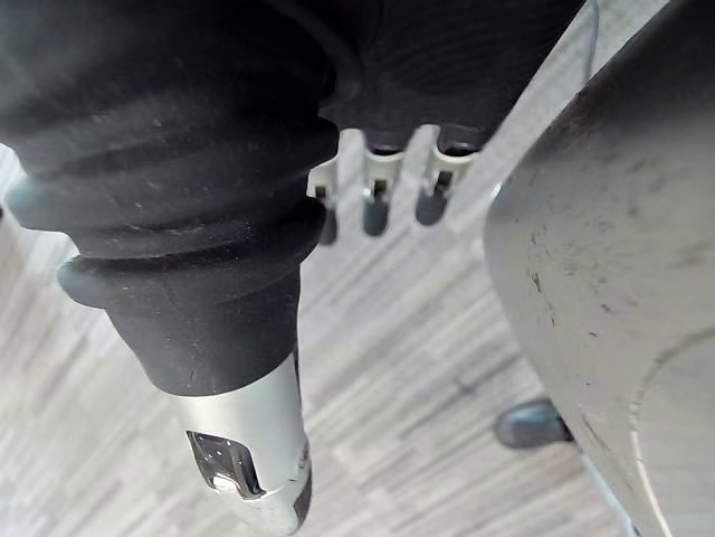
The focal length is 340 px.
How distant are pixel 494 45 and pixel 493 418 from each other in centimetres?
56.6

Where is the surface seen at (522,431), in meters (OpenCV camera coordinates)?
(0.267, 0.232, 0.518)

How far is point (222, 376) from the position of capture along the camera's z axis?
0.225 ft

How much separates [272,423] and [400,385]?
0.528 meters

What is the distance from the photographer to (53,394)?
0.881 metres

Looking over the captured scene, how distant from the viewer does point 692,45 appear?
65 mm

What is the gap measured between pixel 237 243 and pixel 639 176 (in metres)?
0.090

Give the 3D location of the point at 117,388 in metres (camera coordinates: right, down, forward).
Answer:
(-0.562, 0.259, 0.805)

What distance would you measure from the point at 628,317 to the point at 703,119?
0.153 ft

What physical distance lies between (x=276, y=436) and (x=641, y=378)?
0.093 meters

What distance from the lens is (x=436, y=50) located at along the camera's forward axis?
0.076 metres

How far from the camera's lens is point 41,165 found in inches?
1.93

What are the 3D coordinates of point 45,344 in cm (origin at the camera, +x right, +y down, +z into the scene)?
(-80.9, 16.5, 87.5)

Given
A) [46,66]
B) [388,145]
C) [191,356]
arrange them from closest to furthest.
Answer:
1. [46,66]
2. [191,356]
3. [388,145]

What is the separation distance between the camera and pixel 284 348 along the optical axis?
7.8 centimetres

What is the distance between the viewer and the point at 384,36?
0.070 meters

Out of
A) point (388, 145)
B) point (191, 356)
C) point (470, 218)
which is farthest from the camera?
point (470, 218)

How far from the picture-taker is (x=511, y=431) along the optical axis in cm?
52.5

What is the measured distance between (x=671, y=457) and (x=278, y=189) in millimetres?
116

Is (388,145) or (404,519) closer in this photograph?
(388,145)

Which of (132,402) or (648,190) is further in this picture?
(132,402)

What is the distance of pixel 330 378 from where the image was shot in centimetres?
61.8

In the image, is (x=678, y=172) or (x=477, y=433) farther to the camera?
(x=477, y=433)
